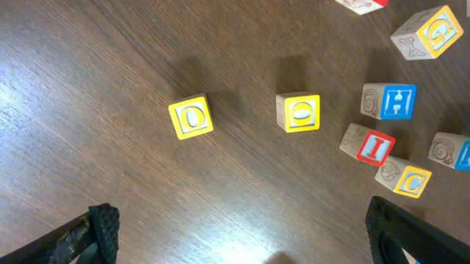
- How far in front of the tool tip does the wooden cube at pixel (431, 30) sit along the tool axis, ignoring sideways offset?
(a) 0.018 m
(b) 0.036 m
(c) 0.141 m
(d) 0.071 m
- c
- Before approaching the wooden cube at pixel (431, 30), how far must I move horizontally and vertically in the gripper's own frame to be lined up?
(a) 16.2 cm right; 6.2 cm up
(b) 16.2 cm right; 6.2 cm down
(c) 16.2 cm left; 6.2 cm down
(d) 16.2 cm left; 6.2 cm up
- a
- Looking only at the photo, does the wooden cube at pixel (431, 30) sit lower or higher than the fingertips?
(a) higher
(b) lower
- a
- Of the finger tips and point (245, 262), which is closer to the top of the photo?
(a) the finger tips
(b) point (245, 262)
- a
